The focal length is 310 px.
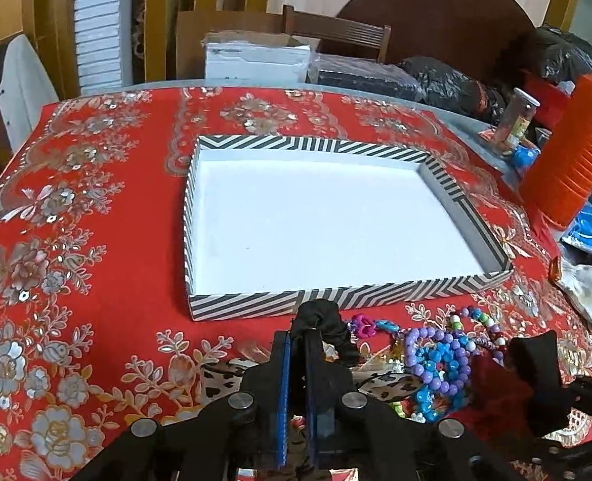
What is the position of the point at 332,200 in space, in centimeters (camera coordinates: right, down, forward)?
(4.1, -4.7, 35.5)

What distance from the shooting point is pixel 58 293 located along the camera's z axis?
21.5cm

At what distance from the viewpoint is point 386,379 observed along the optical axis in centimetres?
16.8

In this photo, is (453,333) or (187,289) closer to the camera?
(187,289)

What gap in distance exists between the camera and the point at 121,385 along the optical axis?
179 mm

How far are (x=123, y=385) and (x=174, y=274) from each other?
106mm

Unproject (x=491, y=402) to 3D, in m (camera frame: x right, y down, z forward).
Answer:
(0.163, 0.132, 0.195)

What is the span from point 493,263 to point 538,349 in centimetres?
11.9

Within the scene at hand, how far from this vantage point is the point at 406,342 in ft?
0.752

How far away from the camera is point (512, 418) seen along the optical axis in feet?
0.591

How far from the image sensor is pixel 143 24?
87.3 cm

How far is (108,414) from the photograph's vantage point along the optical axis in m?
0.161

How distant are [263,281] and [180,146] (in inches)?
9.85

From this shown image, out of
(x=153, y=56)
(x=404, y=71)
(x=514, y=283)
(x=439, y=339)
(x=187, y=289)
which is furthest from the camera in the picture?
(x=153, y=56)

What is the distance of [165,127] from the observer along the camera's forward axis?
1.410 feet

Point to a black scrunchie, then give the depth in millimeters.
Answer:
[321, 319], 127 millimeters

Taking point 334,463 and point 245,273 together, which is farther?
point 245,273

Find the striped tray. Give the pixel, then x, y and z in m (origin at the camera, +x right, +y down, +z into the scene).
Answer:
(349, 297), at (0.041, 0.043, 0.235)

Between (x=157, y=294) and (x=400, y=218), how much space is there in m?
0.277
